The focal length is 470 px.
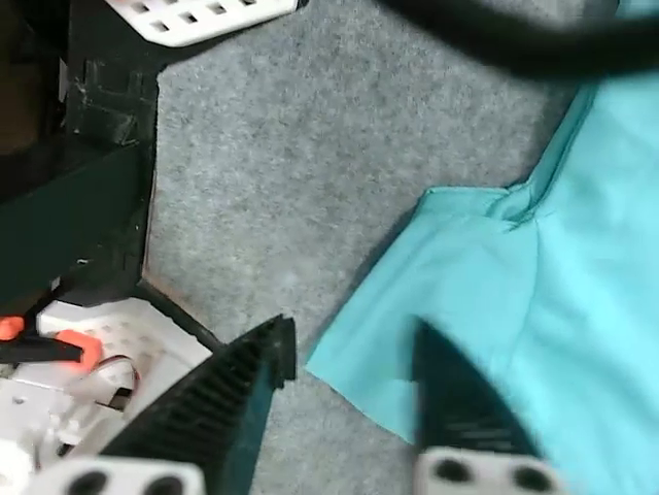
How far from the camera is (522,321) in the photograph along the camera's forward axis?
9.07 inches

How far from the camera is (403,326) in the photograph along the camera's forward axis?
0.231 meters

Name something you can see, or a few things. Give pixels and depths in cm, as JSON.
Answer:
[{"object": "teal shirt", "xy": [556, 310], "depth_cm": 23.1}]

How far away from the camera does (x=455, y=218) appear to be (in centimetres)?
20.5

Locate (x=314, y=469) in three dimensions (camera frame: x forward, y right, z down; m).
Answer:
(0.290, -0.006, 0.141)

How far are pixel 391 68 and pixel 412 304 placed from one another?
10.8cm

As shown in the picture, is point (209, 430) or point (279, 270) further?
point (279, 270)

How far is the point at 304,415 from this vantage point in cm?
26.8

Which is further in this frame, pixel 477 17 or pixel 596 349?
pixel 596 349

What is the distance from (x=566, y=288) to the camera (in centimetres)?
22.5

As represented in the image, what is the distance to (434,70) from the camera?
18.0 centimetres

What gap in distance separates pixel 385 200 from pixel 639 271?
0.408ft

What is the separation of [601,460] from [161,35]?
0.315 metres

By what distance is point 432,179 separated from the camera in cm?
20.1

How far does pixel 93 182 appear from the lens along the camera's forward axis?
166mm

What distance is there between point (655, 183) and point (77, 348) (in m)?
0.263

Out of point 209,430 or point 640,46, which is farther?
point 640,46

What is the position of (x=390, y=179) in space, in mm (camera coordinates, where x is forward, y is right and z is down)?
(201, 29, -26)
